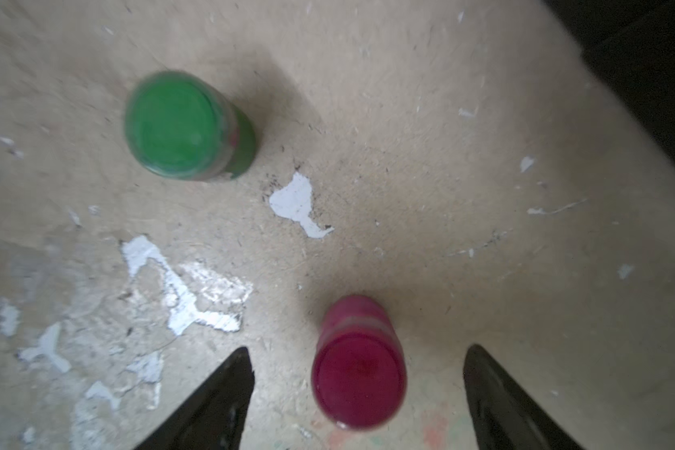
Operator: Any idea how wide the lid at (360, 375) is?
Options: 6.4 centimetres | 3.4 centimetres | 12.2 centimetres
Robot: 3.4 centimetres
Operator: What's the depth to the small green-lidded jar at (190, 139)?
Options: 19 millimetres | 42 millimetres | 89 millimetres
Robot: 89 millimetres
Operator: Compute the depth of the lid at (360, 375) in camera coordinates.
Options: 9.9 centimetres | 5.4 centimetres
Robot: 9.9 centimetres
